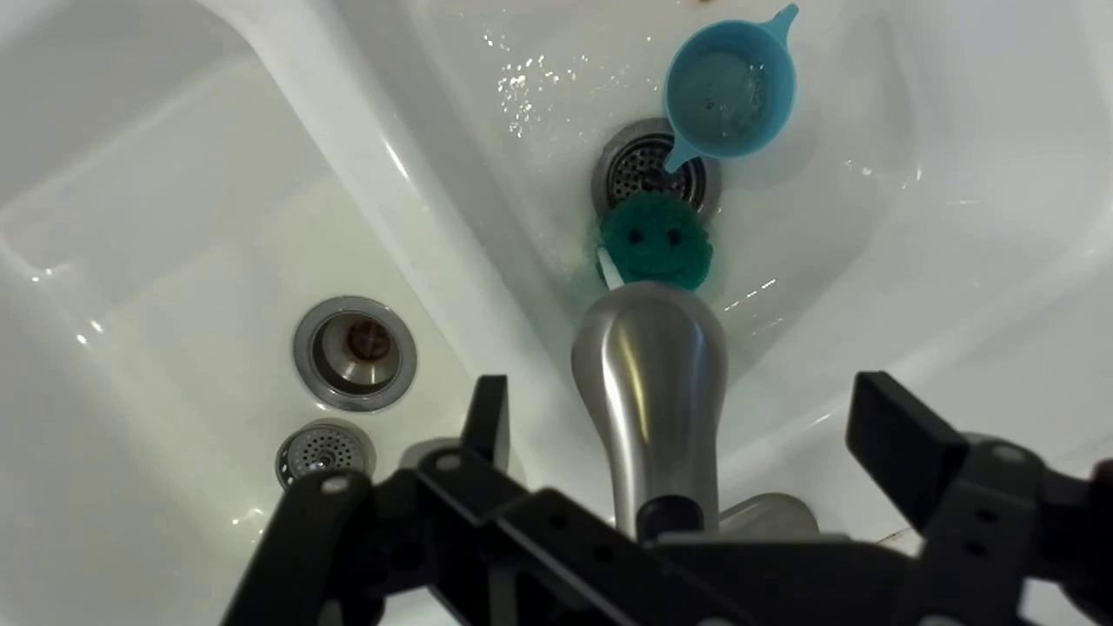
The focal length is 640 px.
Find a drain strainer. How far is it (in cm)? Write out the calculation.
Position in the image: (326, 446)
Edge pixels: (275, 459), (370, 444)
Size in pixels = √((370 - 275)² + (459 - 444)²) = 96 px
Real size ≈ 8.5 cm
Distance = focal length × real size / size in pixels = 640 × 8.5 / 96 = 56.7 cm
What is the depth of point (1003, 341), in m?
0.391
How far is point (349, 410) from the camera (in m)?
0.609
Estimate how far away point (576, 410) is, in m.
0.431
